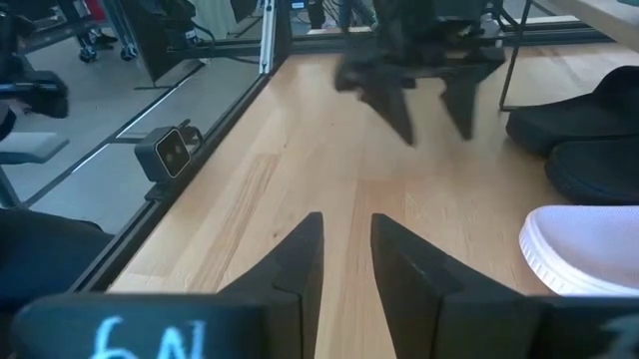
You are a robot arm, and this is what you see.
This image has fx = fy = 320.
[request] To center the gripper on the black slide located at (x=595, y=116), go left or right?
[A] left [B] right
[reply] B
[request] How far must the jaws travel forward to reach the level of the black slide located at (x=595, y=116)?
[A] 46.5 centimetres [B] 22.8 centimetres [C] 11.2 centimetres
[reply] B
